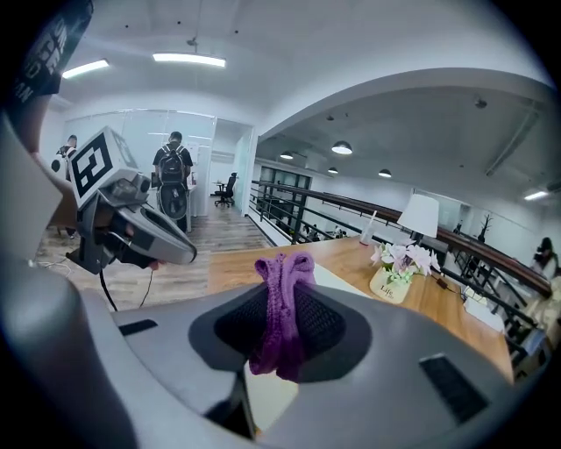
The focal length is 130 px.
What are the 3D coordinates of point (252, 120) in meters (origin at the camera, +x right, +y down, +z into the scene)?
(-0.761, -2.541, 2.867)

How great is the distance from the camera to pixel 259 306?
0.085 metres

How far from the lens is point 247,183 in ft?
11.332

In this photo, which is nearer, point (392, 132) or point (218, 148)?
point (392, 132)

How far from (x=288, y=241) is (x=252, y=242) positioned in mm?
647

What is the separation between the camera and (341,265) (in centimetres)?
49.8

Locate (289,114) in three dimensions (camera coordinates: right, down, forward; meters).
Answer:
(0.120, -1.829, 1.931)

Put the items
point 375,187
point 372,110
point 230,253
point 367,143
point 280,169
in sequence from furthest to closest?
point 280,169, point 375,187, point 367,143, point 372,110, point 230,253

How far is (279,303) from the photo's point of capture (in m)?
0.096

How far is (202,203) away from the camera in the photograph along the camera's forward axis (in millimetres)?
2971

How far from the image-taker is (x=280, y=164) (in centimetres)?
563.8

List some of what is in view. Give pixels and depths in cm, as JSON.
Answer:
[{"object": "cloth", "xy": [282, 308], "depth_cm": 9.5}, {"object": "board", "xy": [331, 277], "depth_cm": 32.1}]

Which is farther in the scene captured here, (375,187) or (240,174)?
(375,187)

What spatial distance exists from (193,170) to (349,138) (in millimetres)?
4806

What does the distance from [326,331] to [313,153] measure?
21.013 feet

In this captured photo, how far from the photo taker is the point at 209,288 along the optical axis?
0.970ft

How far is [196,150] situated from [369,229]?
138.37 inches

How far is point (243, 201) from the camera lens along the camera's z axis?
3560 mm
